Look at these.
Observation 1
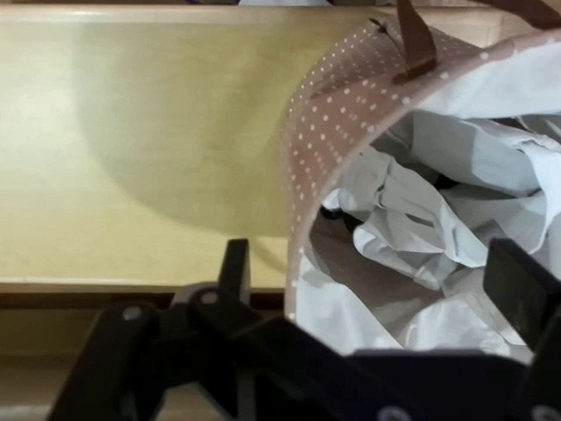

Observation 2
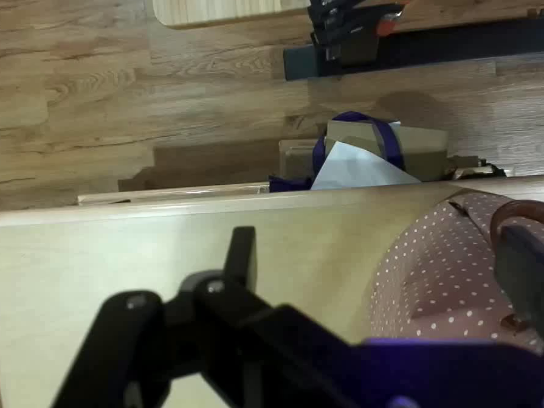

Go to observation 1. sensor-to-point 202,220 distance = 79.1 centimeters
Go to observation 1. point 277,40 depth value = 67.8 centimeters
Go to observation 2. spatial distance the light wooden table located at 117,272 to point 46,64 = 110.2 centimeters
